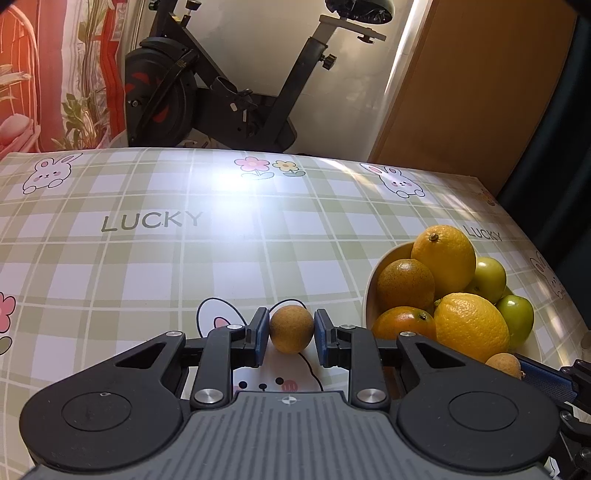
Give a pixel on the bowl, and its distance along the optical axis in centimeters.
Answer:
[369,292], 17.0 centimeters

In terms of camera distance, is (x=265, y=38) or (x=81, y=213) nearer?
(x=81, y=213)

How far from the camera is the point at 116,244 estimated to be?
18.3cm

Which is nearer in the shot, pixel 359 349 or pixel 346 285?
pixel 359 349

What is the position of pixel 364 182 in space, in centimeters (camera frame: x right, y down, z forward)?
(9.2, -8.3, 32.4)

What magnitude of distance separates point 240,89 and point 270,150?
0.412 m

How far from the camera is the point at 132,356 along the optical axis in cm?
7.5

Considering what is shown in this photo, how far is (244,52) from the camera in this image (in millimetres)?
940

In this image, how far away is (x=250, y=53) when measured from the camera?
0.943m

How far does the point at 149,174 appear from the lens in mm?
249

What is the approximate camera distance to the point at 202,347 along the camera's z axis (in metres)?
0.090

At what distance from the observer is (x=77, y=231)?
0.588 ft

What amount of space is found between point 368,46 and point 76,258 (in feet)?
3.824

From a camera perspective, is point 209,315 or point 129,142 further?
point 129,142

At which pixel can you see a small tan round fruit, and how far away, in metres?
(291,329), 0.137 metres

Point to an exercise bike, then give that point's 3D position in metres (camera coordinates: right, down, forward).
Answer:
(222,85), at (-0.174, -0.423, 0.609)

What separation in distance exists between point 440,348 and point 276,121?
887 mm

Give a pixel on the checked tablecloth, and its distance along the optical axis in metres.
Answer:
(148,266), 0.177 metres

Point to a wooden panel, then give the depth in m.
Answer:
(473, 85), 0.364 m

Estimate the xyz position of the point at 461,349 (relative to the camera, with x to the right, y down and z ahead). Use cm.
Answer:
(10.1, 5.9, 13.4)

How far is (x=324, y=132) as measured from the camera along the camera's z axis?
3.789ft

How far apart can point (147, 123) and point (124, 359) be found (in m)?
1.104
